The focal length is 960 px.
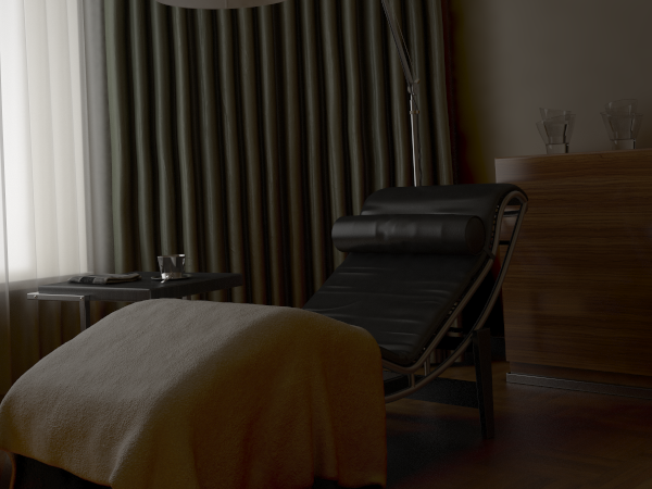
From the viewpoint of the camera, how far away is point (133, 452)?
82.6 inches

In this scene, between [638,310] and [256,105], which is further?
[256,105]

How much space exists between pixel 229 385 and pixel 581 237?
188 cm

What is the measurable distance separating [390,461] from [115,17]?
230 centimetres

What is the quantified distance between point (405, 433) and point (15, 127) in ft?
6.58

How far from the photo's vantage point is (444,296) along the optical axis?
307 centimetres

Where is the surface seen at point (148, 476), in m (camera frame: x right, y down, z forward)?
(-0.38, 0.50, 2.11)

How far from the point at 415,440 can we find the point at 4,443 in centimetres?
131

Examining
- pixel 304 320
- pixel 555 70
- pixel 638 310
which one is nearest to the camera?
pixel 304 320

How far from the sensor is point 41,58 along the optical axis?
3.97m

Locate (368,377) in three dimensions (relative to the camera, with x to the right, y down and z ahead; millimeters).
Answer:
(113, 355, 2652)

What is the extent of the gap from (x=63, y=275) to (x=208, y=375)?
2.06 m

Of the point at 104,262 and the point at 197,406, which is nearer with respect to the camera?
the point at 197,406

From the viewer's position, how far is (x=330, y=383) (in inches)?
101

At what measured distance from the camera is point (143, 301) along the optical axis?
9.11 feet

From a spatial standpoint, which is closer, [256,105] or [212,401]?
[212,401]

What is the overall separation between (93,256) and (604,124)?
86.1 inches

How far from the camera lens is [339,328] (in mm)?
2597

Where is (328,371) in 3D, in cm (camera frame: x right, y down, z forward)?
(0, 33, 255)

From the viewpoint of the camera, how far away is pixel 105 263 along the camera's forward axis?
4.26 m

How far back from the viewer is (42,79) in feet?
13.0

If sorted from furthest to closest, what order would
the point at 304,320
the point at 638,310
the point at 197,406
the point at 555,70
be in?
the point at 555,70, the point at 638,310, the point at 304,320, the point at 197,406

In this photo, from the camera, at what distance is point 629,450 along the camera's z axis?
297 centimetres
